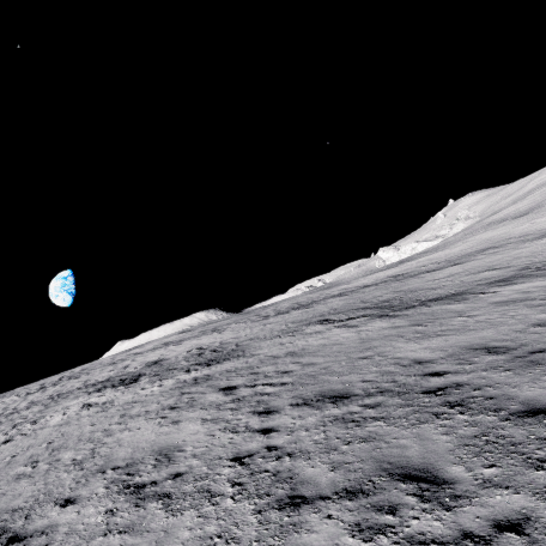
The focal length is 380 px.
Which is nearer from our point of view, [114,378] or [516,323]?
[516,323]

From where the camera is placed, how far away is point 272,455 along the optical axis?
7.49m

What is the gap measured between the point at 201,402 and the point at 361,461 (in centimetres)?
744

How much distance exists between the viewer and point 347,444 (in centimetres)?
700

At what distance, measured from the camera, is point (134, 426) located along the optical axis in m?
12.3

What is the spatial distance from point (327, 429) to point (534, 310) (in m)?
8.80

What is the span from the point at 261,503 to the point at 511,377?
5.44 metres

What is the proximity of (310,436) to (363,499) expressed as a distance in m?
2.45

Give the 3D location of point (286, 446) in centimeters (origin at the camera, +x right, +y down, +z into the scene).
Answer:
(29, 329, 770)

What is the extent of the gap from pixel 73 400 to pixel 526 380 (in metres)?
24.0

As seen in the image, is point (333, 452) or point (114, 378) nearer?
point (333, 452)

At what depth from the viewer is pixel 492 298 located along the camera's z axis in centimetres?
1575

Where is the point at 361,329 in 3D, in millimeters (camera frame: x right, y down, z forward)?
(3902, 2451, 17001)

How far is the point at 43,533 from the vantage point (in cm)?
731

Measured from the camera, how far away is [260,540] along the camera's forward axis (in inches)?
206

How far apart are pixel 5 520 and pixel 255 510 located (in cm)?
598

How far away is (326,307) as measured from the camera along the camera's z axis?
29945mm

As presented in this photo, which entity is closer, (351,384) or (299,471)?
(299,471)

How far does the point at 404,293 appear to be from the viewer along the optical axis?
2431 cm

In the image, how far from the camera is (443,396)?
7.82 meters

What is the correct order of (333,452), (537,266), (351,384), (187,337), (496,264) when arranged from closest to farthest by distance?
(333,452) < (351,384) < (537,266) < (496,264) < (187,337)

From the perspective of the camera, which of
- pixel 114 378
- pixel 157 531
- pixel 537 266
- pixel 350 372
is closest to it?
pixel 157 531

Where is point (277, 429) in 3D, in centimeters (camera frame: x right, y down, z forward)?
(11, 335, 866)
